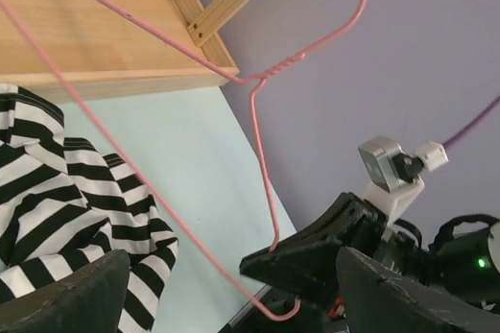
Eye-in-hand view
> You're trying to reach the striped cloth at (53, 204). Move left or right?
Left.
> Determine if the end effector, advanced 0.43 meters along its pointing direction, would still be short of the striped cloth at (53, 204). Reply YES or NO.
NO.
